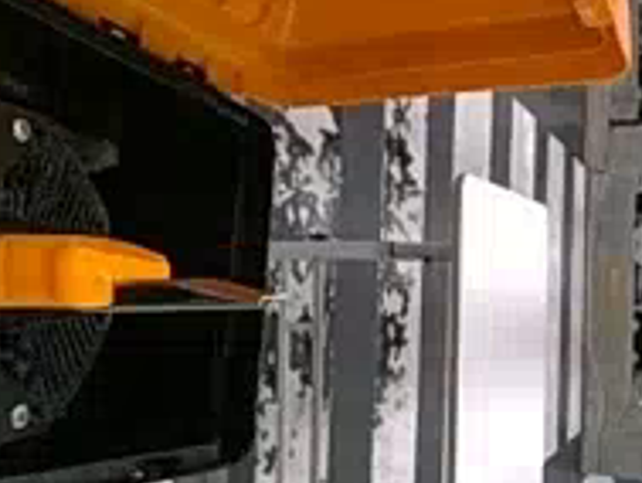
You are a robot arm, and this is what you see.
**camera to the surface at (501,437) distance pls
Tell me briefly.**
1.30 meters from the camera.

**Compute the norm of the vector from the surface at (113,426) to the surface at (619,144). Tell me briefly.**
Around 6.67 meters.

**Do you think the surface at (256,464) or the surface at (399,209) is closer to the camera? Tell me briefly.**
The surface at (256,464).

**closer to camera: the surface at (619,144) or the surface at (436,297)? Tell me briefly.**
Should be the surface at (436,297).

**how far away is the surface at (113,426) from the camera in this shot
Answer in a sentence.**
That's 0.33 meters.

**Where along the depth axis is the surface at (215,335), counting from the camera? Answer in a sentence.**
The camera is 0.38 meters from the surface at (215,335).

